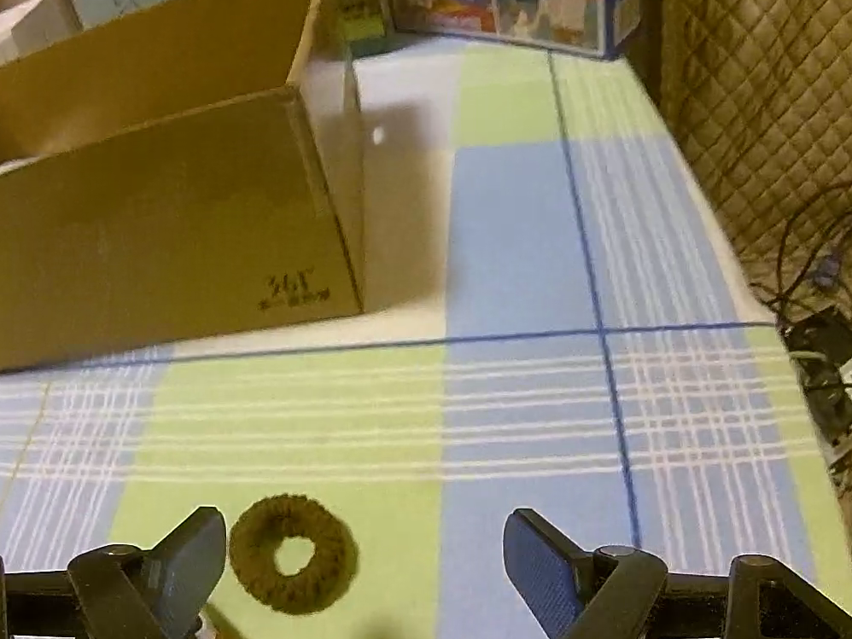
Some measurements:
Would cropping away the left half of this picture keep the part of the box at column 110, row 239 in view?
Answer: no
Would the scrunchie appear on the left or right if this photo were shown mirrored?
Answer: right
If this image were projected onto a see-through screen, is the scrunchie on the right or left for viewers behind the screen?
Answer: right
